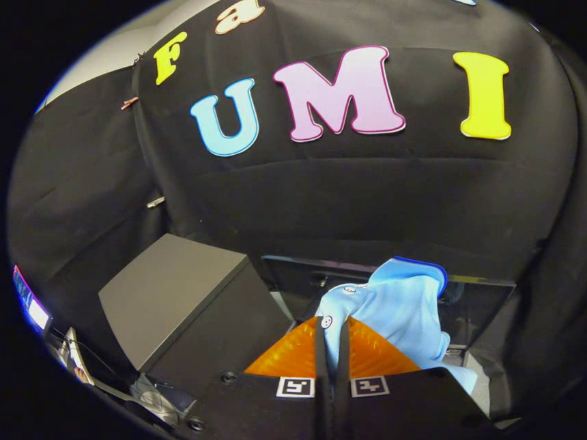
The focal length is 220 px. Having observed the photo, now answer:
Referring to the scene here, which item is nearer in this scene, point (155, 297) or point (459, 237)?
point (155, 297)

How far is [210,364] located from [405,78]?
0.858 m

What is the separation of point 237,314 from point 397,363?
36.2 cm

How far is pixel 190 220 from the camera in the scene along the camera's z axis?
121.3 centimetres

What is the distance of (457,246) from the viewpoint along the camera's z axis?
2.043ft

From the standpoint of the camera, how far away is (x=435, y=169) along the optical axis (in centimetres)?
53.1

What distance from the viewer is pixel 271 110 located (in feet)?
2.129

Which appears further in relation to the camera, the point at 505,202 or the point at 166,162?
the point at 166,162

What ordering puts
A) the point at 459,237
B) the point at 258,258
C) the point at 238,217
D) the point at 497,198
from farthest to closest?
the point at 258,258 → the point at 238,217 → the point at 459,237 → the point at 497,198

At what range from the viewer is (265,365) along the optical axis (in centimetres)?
8.0

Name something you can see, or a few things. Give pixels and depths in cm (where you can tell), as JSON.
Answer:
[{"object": "dark grey boxy block", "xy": [178, 297], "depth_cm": 33.5}, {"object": "dark glossy open-topped machine", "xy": [479, 301]}]

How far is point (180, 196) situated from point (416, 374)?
4.286ft

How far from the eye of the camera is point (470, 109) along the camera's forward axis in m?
0.376

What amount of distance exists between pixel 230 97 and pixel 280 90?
21.0cm

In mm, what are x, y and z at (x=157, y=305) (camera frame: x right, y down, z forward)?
(-258, 170, 324)

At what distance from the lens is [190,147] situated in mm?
898

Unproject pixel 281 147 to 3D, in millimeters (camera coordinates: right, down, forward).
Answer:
(-47, -279, 720)

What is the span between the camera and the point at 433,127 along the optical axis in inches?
18.35
